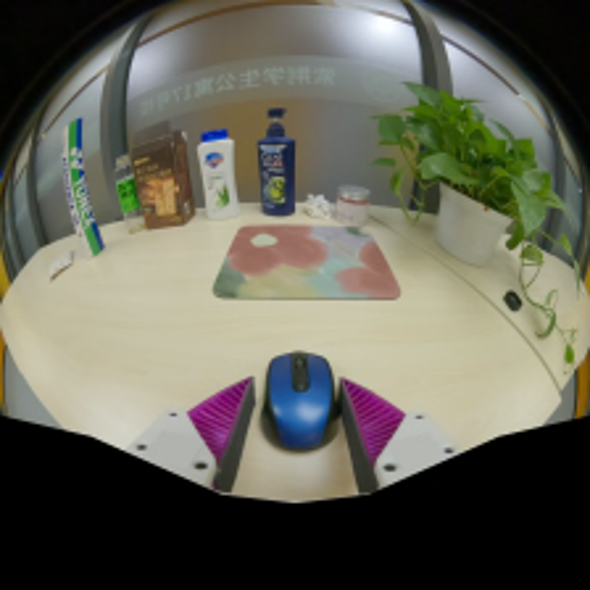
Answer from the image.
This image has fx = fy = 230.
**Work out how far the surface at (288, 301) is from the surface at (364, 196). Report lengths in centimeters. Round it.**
28 cm.

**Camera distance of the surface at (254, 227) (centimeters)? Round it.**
43 cm.

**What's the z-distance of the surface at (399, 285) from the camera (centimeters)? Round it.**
31 cm.

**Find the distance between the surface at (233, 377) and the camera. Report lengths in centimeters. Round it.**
21 cm.

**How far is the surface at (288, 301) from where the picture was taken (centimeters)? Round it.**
29 cm.

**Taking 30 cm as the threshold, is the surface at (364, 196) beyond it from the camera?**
Yes.

